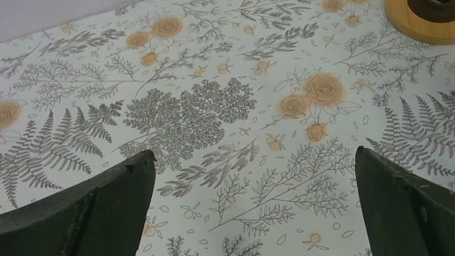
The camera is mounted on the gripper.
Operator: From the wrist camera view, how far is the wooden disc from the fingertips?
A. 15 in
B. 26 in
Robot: A
